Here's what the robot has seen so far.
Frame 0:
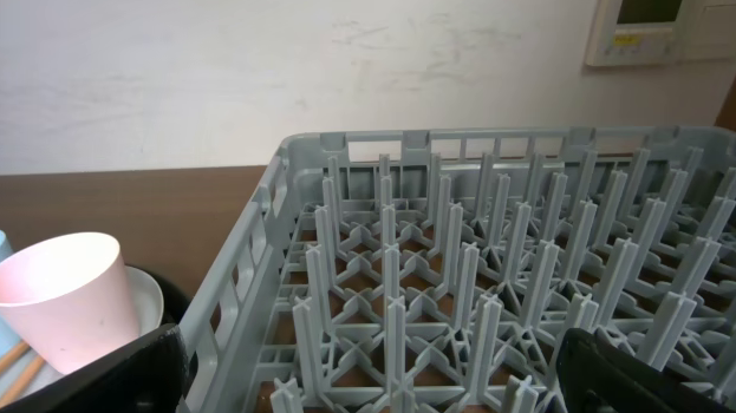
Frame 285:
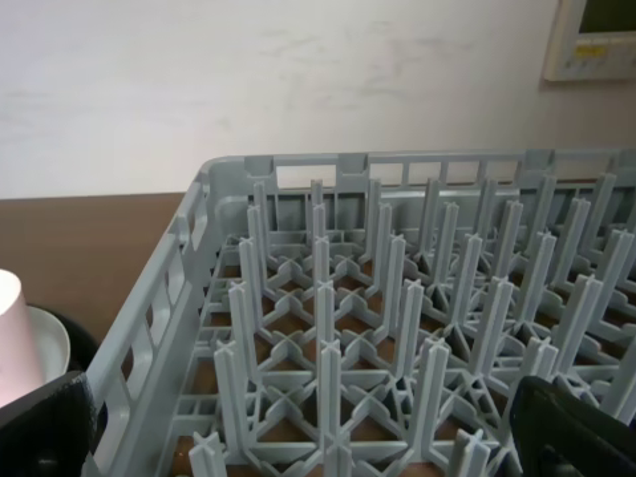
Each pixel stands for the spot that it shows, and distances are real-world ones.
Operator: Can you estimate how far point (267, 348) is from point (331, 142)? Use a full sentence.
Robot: A straight line from point (331, 142) to point (267, 348) would be 356 millimeters long.
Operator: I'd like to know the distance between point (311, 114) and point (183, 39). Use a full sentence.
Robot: The vector from point (311, 114) to point (183, 39) has a length of 185 millimeters.
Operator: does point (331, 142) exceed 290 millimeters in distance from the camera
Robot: yes
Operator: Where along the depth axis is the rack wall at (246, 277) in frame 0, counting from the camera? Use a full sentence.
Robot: The distance between the lens and the rack wall at (246, 277) in frame 0 is 273 millimeters.
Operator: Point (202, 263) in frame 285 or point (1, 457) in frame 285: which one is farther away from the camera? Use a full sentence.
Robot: Between point (202, 263) in frame 285 and point (1, 457) in frame 285, the greater distance from the camera belongs to point (202, 263) in frame 285.
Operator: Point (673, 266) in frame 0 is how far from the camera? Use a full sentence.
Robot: From where the picture was taken, point (673, 266) in frame 0 is about 361 millimeters away.
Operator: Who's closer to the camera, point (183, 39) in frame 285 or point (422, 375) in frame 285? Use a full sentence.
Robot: Point (183, 39) in frame 285 and point (422, 375) in frame 285 differ in depth, and the closer of them is point (422, 375) in frame 285.
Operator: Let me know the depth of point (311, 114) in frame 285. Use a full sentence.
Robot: Measured from the camera, point (311, 114) in frame 285 is 582 millimeters away.
